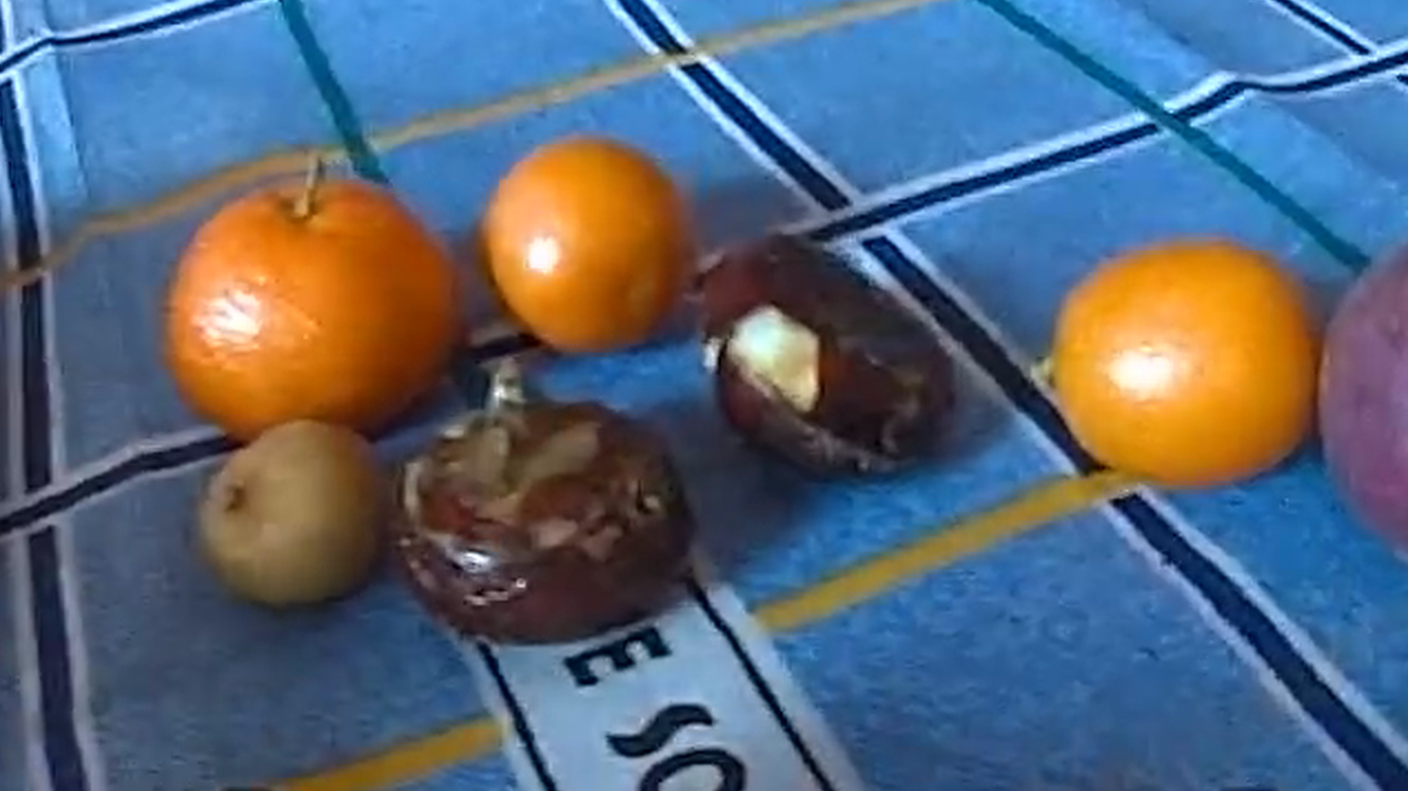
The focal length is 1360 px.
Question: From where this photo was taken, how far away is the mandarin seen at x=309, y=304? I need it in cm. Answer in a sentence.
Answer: The range from the camera to the mandarin seen at x=309, y=304 is 19.4cm.

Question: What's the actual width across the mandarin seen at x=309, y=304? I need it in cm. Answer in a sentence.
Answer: Measured across, the mandarin seen at x=309, y=304 comes to 4.7cm.

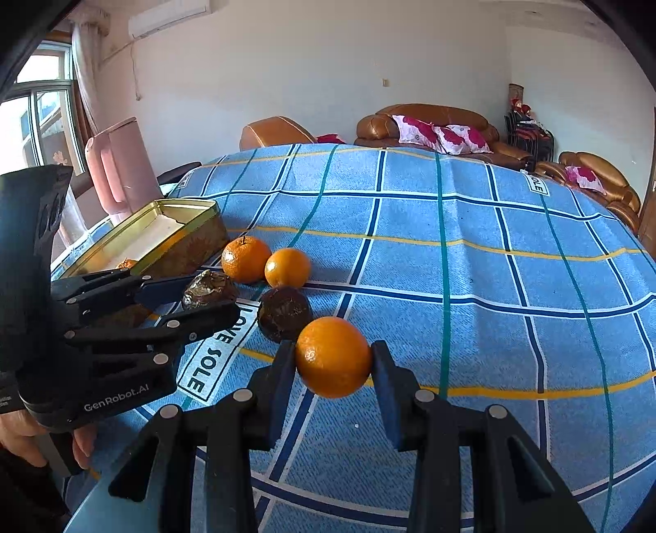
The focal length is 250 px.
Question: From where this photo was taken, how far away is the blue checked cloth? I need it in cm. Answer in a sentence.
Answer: The range from the camera to the blue checked cloth is 17.7cm.

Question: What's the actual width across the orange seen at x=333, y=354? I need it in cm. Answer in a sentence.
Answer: Measured across, the orange seen at x=333, y=354 comes to 3.3cm.

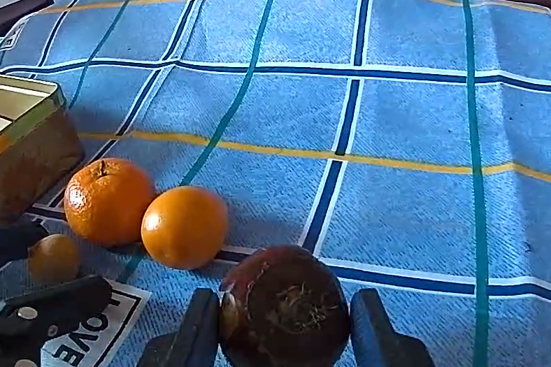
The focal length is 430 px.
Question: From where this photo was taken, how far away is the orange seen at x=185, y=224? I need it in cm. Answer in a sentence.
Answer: The range from the camera to the orange seen at x=185, y=224 is 17.2cm.

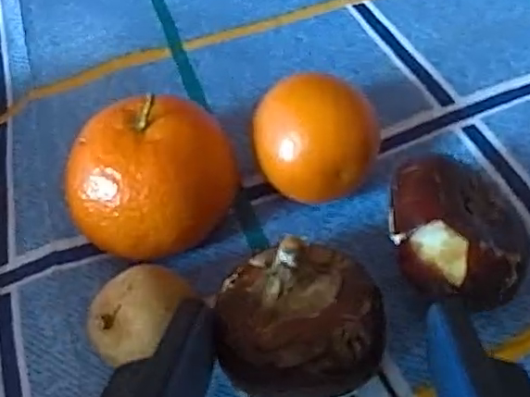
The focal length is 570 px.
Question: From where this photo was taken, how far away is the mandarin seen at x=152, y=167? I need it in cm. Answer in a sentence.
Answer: The range from the camera to the mandarin seen at x=152, y=167 is 13.4cm.

